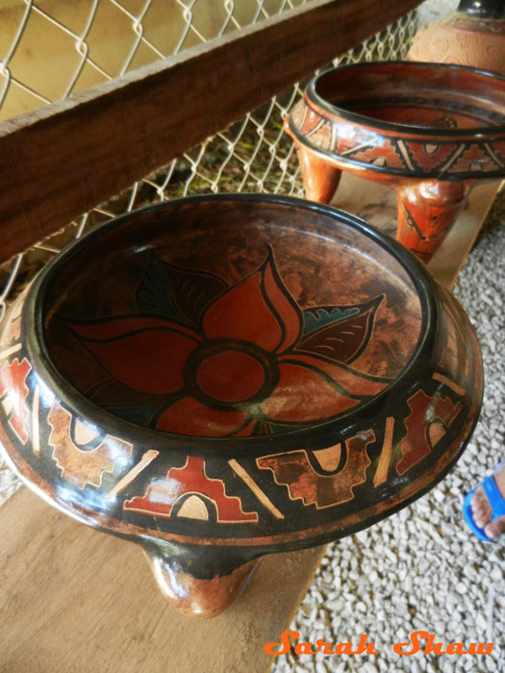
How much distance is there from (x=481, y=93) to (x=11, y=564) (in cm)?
99

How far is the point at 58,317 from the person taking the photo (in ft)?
1.57

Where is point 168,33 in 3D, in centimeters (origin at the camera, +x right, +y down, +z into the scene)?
(-20, -72, 130)

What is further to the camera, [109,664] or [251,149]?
[251,149]

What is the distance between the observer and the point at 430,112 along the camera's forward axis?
38.8 inches

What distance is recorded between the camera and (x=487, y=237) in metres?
1.53

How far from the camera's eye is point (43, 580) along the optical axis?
579 millimetres

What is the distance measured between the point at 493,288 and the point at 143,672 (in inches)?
46.4

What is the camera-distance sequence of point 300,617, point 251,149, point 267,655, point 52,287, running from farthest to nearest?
point 251,149
point 300,617
point 267,655
point 52,287

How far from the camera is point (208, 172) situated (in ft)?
5.48

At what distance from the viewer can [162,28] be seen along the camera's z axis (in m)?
1.27

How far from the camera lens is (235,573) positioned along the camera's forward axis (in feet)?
1.37

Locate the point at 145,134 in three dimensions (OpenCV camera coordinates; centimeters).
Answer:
(-14, -26, 70)

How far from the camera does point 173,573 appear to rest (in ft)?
1.33

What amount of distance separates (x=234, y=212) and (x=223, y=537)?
0.35 metres

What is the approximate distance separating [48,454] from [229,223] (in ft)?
1.05

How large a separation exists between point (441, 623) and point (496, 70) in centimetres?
110

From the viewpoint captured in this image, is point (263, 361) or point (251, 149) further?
point (251, 149)

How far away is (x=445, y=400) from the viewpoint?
0.39 meters

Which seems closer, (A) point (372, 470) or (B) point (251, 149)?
(A) point (372, 470)

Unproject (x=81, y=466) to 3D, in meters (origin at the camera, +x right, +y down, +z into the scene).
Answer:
(-0.11, 0.08, 0.35)

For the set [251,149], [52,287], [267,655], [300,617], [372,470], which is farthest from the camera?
[251,149]

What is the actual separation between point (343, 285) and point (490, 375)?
27.9 inches
